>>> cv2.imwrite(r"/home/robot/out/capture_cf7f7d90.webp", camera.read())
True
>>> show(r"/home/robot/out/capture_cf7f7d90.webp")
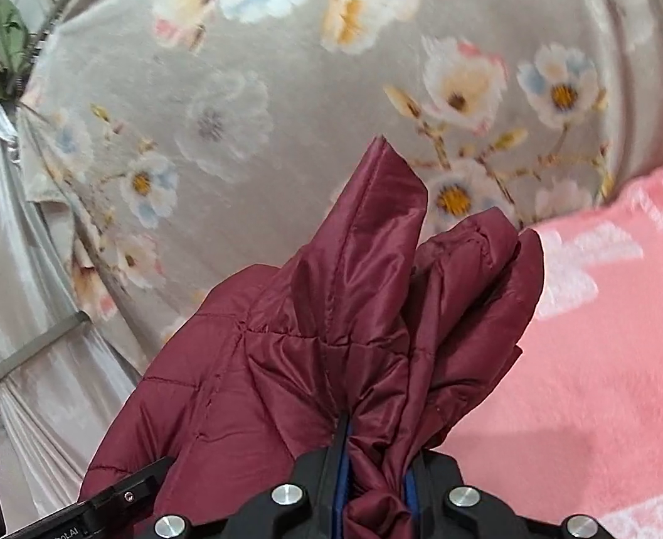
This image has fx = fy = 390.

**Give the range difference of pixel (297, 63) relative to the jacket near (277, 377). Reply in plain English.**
Along the depth axis, pixel (297, 63) lies beyond the jacket near (277, 377) by 49.4 centimetres.

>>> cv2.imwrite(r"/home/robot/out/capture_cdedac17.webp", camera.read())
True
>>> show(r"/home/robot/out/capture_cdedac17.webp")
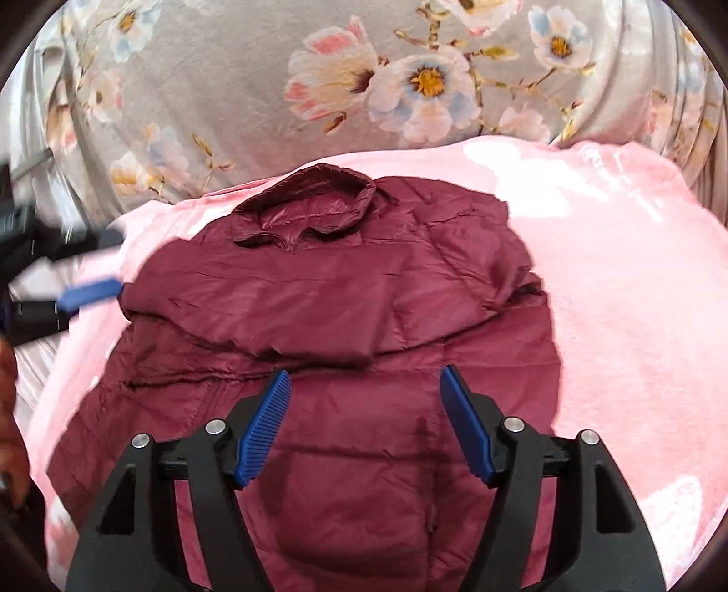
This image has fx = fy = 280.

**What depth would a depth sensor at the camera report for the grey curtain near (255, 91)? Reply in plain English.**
The grey curtain near (255, 91) has a depth from the camera of 38.1 centimetres.

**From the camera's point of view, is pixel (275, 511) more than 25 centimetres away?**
no

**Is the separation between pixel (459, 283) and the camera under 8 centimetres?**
no

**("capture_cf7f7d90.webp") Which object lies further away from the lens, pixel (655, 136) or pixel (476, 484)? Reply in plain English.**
Between pixel (655, 136) and pixel (476, 484), the more distant from the lens is pixel (655, 136).

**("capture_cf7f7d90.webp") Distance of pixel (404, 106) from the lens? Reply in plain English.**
The depth of pixel (404, 106) is 64.2 centimetres.

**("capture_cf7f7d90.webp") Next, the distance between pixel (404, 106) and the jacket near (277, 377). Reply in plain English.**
Measured point to point, pixel (404, 106) and the jacket near (277, 377) are 62.8 centimetres apart.

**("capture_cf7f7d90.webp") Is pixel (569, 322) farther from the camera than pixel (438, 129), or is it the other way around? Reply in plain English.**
Given pixel (569, 322) and pixel (438, 129), the farther one from the lens is pixel (438, 129).

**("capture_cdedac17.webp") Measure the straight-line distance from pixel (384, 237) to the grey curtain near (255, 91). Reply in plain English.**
Pixel (384, 237) and the grey curtain near (255, 91) are 39.3 centimetres apart.

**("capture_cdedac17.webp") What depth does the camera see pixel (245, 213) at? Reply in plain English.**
The scene depth at pixel (245, 213) is 41.4 centimetres.

